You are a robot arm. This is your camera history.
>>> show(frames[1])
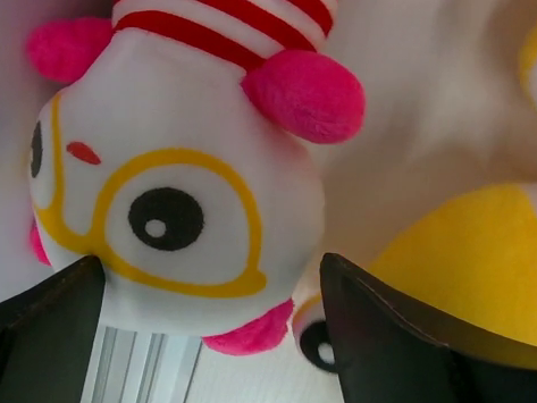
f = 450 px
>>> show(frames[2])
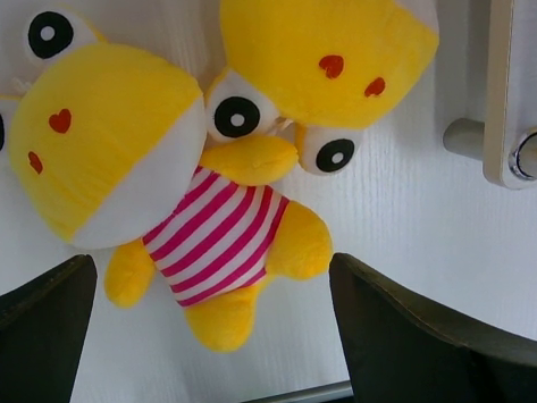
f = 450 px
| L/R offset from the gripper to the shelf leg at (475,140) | 17 cm to the right. |
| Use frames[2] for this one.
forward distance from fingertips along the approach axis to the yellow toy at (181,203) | 7 cm. |
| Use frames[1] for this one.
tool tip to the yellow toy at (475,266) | 8 cm. |
